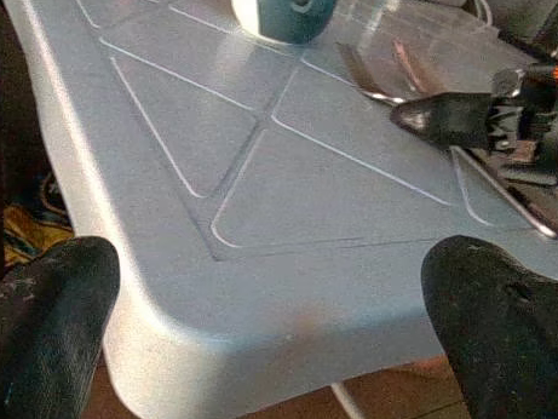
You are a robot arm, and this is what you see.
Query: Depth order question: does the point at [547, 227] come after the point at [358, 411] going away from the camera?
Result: no
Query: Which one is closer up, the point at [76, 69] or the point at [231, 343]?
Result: the point at [231, 343]
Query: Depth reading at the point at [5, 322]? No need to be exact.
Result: 62 mm
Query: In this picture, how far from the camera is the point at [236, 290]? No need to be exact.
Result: 150 mm
